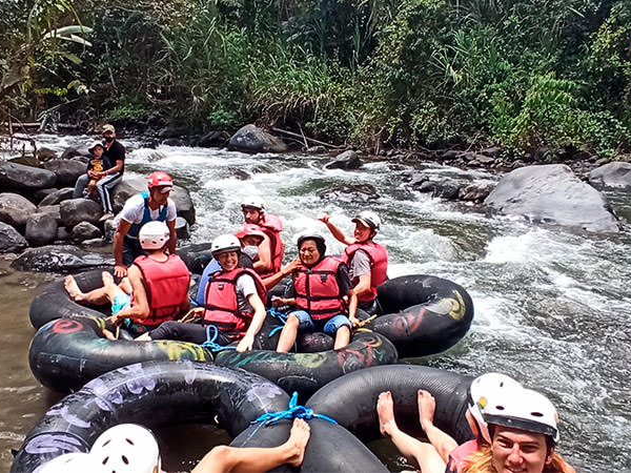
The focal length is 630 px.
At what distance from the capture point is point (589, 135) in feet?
47.0

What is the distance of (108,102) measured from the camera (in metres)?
21.1

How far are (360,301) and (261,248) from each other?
3.27 feet

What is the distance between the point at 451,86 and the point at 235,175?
6.52 m

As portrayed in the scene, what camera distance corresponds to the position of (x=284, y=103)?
1779 centimetres

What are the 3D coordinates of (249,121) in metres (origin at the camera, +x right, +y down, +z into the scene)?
(-1.94, -3.40, 18.49)

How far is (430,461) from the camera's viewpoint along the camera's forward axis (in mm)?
2952

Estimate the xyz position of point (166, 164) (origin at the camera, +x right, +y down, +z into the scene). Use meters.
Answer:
(-3.40, -1.65, 14.29)

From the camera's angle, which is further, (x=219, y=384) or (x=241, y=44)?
(x=241, y=44)

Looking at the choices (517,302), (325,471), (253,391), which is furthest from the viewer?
(517,302)

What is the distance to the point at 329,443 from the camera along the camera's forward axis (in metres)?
2.86

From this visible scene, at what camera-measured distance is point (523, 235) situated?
8748mm

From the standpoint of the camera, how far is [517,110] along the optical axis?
1541cm

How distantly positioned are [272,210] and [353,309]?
5.73 meters

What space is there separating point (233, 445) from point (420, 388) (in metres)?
1.11

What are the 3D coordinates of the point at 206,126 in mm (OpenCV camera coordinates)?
(-3274, -3302, 18796)

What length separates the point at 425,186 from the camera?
1185cm

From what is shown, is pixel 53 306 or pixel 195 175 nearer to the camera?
pixel 53 306

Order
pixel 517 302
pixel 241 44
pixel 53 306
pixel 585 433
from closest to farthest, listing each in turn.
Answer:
pixel 585 433, pixel 53 306, pixel 517 302, pixel 241 44

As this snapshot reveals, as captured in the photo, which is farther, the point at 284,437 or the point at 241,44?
the point at 241,44

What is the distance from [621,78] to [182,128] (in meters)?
12.2

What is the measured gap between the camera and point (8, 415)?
12.6ft

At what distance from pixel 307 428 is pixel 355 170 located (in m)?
11.5
